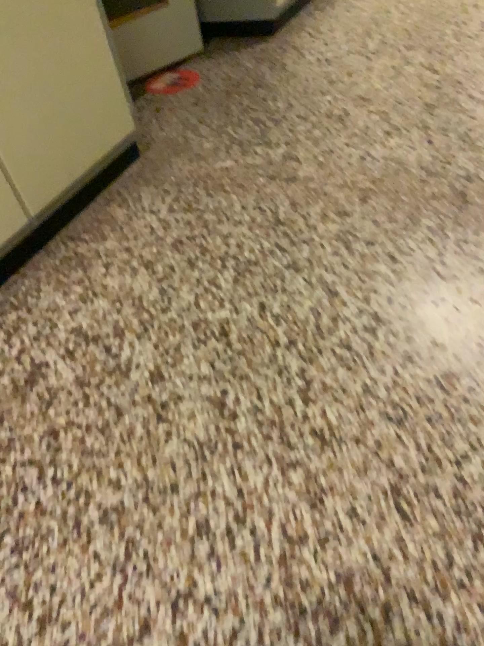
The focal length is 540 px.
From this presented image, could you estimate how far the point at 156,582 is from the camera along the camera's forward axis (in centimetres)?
112

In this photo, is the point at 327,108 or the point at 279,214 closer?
the point at 279,214

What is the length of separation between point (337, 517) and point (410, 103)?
6.30 ft

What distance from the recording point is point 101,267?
74.3 inches

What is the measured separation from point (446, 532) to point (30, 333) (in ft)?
4.26

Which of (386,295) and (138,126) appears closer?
(386,295)

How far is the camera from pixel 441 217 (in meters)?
1.80

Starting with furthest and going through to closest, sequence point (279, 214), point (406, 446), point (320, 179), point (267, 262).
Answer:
1. point (320, 179)
2. point (279, 214)
3. point (267, 262)
4. point (406, 446)

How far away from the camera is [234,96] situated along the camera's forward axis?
2711 mm

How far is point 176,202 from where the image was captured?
210 cm

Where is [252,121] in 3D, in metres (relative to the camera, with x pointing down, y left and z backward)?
(-0.90, -0.05, -2.49)

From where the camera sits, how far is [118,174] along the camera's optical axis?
2.29m

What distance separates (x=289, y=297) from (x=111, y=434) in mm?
651

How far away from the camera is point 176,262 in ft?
6.05

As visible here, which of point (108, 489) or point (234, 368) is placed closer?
point (108, 489)

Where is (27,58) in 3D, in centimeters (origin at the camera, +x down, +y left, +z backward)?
(-81, 67, -170)

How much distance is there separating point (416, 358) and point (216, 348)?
0.54 meters

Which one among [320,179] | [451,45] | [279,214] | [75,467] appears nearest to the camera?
[75,467]

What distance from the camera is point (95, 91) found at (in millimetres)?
1972

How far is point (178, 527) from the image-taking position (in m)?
1.20

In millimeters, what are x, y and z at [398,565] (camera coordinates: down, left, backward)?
(493, -312, -1073)

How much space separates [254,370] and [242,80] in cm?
193

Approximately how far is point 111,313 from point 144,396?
0.37 meters
